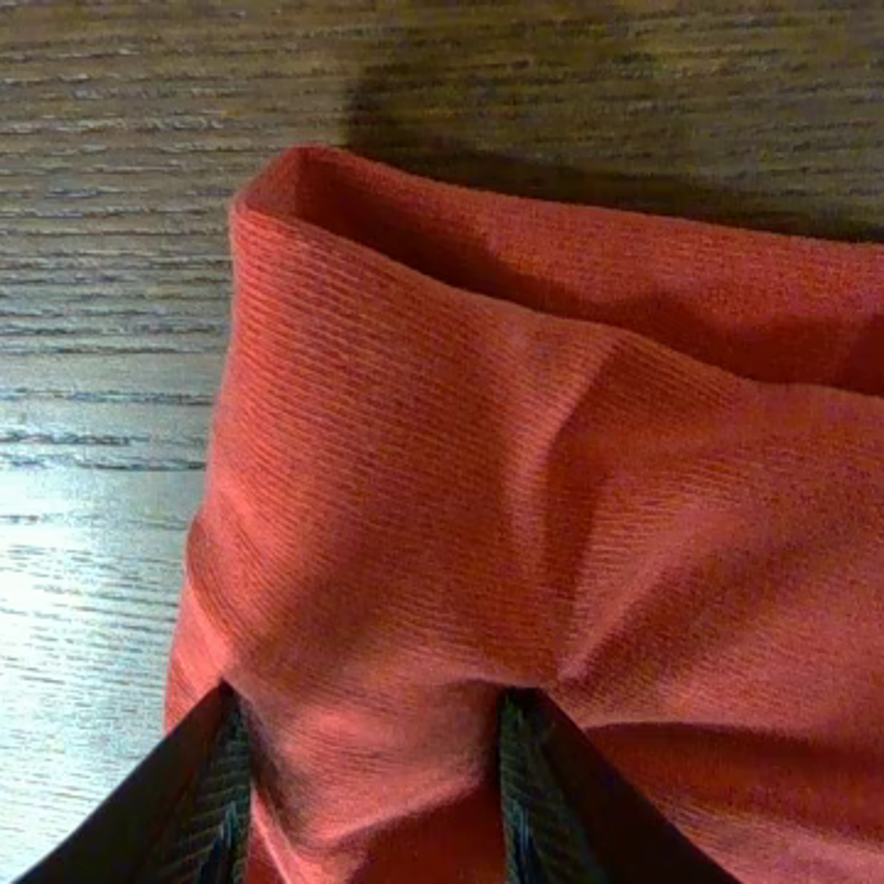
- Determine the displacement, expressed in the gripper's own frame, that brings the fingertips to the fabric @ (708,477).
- right 3.7 centimeters / up 3.1 centimeters / forward 0.6 centimeters
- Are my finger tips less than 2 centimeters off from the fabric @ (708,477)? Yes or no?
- no
